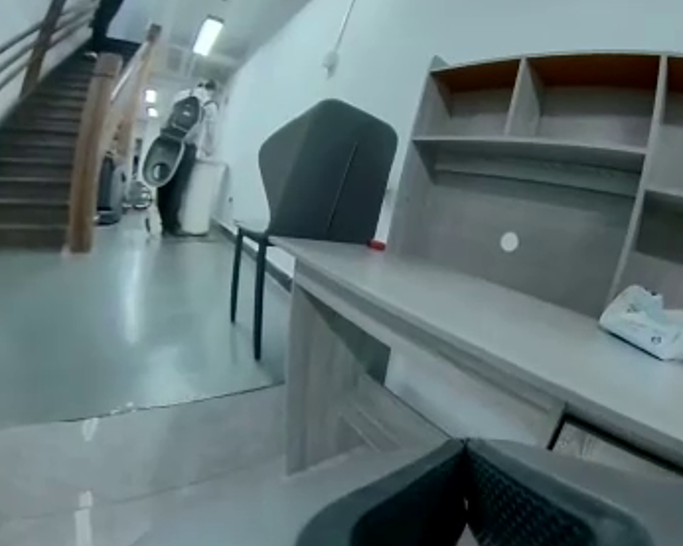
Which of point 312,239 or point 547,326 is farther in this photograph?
point 312,239

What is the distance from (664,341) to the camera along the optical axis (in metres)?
0.244

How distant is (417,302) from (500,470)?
1.085 ft

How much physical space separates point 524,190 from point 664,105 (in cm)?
37.2

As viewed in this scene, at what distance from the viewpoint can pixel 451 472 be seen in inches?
3.33

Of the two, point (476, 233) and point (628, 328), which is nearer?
point (628, 328)

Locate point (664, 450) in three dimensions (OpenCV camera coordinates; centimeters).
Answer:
(28.4, 17.3, 13.8)

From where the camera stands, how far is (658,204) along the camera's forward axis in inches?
13.11

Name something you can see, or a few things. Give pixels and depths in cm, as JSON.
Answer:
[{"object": "dark chair", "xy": [326, 178], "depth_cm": 85.7}, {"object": "desk", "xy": [614, 363], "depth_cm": 23.2}, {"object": "tissue pack", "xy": [652, 322], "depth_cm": 27.7}]

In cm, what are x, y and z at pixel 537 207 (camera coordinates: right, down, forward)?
(45.0, -16.7, 59.1)

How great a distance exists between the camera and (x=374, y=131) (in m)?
0.860

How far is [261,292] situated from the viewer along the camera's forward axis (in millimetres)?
971

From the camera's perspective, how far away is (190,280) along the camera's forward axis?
177.0 cm

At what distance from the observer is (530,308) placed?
0.455 meters

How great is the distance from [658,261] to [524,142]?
0.378 meters

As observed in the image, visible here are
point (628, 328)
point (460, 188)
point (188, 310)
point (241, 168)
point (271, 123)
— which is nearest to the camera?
point (628, 328)

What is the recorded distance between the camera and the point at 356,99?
133.0 centimetres

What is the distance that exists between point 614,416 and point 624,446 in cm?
8.9
